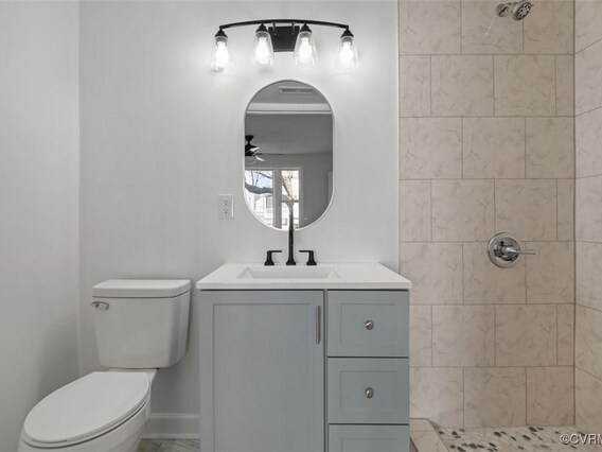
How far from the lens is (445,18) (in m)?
1.76

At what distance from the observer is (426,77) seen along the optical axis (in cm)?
176

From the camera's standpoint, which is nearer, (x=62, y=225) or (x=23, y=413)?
(x=23, y=413)

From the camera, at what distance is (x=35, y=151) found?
1.47 m

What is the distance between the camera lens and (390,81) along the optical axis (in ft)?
5.82

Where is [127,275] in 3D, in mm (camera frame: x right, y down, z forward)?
(-913, 259, 1762)

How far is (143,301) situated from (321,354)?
85 centimetres

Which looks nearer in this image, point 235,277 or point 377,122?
point 235,277

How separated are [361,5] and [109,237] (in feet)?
5.80

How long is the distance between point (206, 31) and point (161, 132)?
1.87 ft

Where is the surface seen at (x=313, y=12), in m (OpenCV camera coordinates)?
(0.06, -1.09, 1.76)

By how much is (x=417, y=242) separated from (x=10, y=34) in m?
2.01

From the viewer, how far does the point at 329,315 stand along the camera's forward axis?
4.18 feet

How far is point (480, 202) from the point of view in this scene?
1766mm

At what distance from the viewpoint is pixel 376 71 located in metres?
1.77

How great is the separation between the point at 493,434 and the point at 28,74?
2698mm

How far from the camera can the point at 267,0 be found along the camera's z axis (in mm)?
1753

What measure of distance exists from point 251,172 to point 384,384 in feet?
3.75

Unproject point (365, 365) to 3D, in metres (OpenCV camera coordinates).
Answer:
(0.23, 0.51, 1.27)

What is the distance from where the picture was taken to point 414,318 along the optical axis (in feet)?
5.78

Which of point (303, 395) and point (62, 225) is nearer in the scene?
point (303, 395)
